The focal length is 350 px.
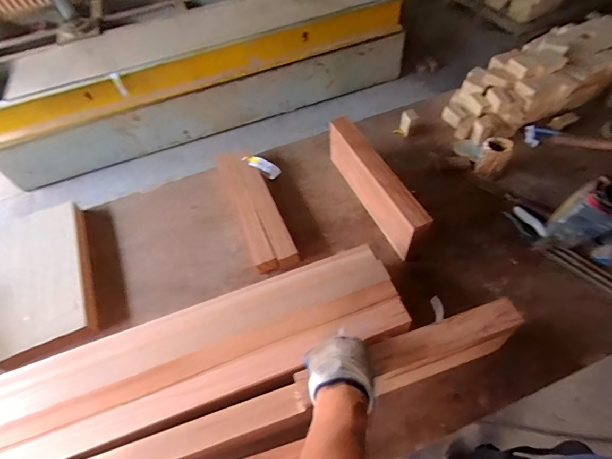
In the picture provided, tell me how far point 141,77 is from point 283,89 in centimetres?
68.7

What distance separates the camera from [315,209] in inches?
34.48

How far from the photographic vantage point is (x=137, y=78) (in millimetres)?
1681

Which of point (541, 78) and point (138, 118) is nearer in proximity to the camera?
point (541, 78)

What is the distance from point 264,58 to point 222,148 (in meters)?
0.556

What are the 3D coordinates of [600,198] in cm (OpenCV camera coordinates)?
(35.0, -3.6, 41.8)

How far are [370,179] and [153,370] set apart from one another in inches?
21.98

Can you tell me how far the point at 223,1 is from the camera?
187.7 centimetres

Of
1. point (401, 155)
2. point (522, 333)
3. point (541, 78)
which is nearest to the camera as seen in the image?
point (522, 333)

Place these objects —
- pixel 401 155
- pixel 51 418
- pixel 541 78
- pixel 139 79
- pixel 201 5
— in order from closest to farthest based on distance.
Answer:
pixel 51 418 → pixel 541 78 → pixel 401 155 → pixel 139 79 → pixel 201 5

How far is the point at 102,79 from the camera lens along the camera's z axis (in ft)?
5.372

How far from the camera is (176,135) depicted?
6.286 ft

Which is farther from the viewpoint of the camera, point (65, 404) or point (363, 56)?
point (363, 56)

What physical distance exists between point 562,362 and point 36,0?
3.022 meters

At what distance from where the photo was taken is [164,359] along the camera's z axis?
2.000 feet

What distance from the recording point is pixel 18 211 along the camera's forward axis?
183.7 centimetres

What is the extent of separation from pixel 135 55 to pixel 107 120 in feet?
1.542

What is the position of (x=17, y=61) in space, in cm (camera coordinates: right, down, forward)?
(-143.1, -83.1, 174.2)

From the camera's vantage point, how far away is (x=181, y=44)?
2.043 meters

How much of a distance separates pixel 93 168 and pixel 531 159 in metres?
1.983

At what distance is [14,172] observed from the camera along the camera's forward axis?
175.7 cm

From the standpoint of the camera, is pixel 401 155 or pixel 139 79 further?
pixel 139 79

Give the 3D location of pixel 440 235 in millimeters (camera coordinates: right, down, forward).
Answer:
(304, 14, 798)
